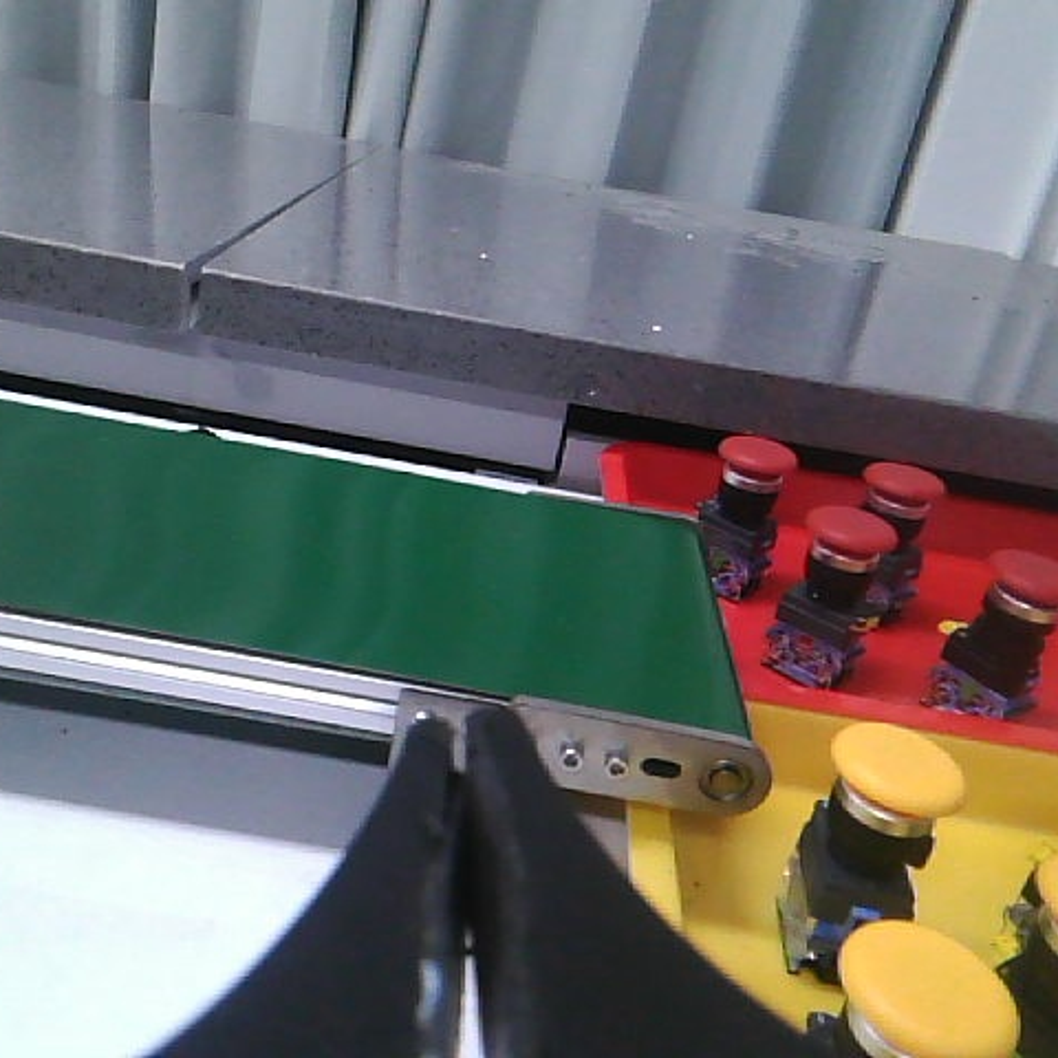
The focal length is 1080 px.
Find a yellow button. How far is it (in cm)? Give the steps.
Pixel: (918, 986)
Endpoints: (845, 988), (1006, 988)
Span in pixels = 1006 - 845 = 161 px
True span: about 3.6 cm
Distance = focal length * true span / span in pixels = 1080 * 3.6 / 161 = 24.1 cm
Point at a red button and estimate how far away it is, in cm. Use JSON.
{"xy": [1026, 574], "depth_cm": 44.3}
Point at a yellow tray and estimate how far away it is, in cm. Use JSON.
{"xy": [708, 871], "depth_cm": 37.2}
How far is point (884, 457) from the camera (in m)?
0.609
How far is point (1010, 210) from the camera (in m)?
1.139
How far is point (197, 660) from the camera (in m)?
0.333
